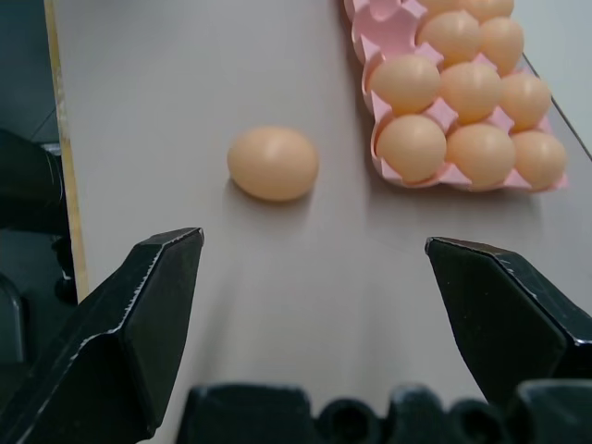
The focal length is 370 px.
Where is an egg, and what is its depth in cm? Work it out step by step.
Location: (272, 161)
Endpoints: (228, 164), (318, 164)
Span in pixels = 318 − 228 = 90 px
Real span ≈ 4.6 cm
Depth = focal length × real span / span in pixels = 370 × 4.6 / 90 = 18.9 cm
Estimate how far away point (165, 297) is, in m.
0.071
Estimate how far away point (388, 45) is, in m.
0.259
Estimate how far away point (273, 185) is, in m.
0.179
